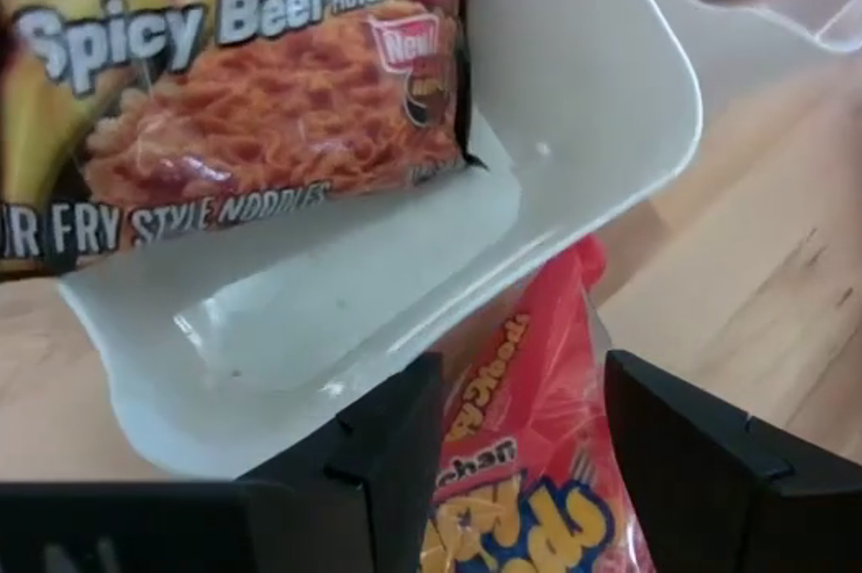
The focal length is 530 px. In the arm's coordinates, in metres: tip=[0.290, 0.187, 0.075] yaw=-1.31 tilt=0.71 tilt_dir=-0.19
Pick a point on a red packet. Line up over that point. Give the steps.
Red packet: at (525, 459)
Going straight down, the gripper lands at: (472, 387)
Gap right in the image ~ 0.014 m
Gap up in the image ~ -0.017 m
Image right, in the arm's axes = (cos(yaw), sin(yaw)) = (cos(-1.31), sin(-1.31)) = (0.258, -0.966)
Image up, in the arm's axes = (-sin(yaw), cos(yaw)) = (0.966, 0.258)
Move = gap right * image right + gap up * image up = 0.014 * (0.258, -0.966) + (-0.017) * (0.966, 0.258) = (-0.013, -0.018) m
New position = tip + move = (0.290, 0.187) + (-0.013, -0.018) = (0.277, 0.169) m
Distance to move = sqrt((-0.013)**2 + (-0.018)**2) = 0.022 m
Lined up to begin with (within 0.02 m)? 0.022 >= 0.02, so no
